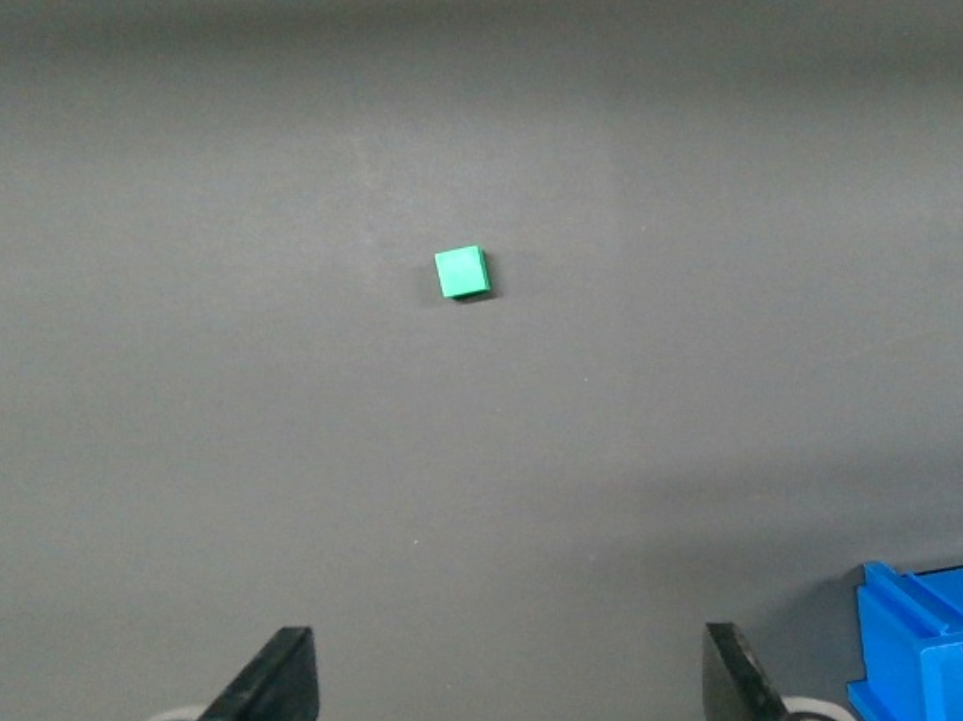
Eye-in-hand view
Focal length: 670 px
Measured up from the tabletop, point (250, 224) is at 0cm.
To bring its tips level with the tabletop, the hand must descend 42cm.
